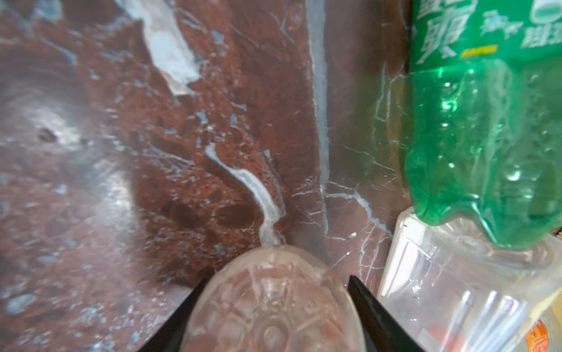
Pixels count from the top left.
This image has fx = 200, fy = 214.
The distance from the fingertips to the green bottle at (x=486, y=137) is 4.1in.
